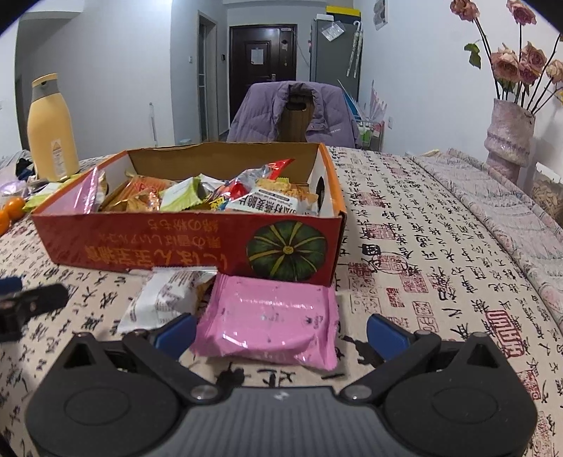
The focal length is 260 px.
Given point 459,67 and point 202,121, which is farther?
point 202,121

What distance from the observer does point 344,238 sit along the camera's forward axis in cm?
27.9

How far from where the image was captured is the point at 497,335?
6.39 inches

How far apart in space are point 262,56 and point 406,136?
11.997 ft

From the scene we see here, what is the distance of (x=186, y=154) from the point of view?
1.207 feet

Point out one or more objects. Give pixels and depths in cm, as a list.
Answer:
- pink packet (271, 316): 16.2 cm
- white packet (165, 299): 15.9 cm
- open red box (183, 243): 19.0 cm

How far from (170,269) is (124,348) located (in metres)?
0.123

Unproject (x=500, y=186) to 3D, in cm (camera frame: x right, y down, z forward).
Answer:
(49.2, -15.1, 42.1)

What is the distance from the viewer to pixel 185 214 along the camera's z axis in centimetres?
17.3

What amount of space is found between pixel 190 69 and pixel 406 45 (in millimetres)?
2517

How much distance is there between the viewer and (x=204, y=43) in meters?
2.736

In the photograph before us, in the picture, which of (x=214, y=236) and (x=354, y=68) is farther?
(x=354, y=68)

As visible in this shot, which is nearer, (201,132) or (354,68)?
(354,68)

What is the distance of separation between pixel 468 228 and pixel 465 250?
74 millimetres

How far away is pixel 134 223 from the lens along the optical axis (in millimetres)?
181

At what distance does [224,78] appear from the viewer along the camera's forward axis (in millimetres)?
3686

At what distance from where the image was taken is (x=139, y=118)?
7.497 ft

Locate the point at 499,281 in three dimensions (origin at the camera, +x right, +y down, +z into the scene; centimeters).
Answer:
(24.4, 3.1, 21.8)
